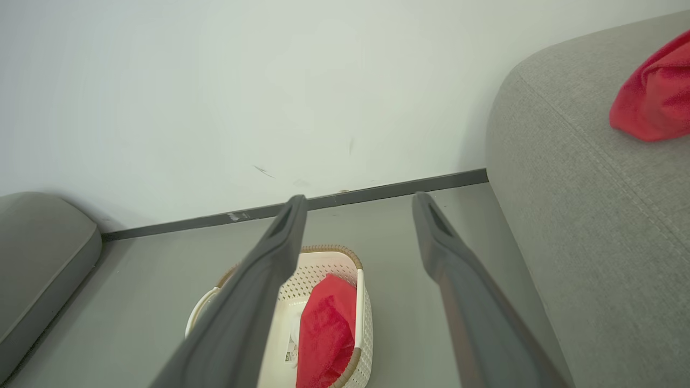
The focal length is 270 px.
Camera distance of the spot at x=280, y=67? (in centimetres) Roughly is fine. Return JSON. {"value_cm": 50}
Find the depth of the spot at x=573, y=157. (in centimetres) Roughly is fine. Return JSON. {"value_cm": 25}
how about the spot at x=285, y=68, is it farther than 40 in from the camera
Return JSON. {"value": false}
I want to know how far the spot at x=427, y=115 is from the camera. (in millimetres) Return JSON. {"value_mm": 537}
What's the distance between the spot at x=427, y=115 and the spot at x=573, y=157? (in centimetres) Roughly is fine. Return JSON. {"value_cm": 31}
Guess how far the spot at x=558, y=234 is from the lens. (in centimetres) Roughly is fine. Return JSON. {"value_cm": 27}
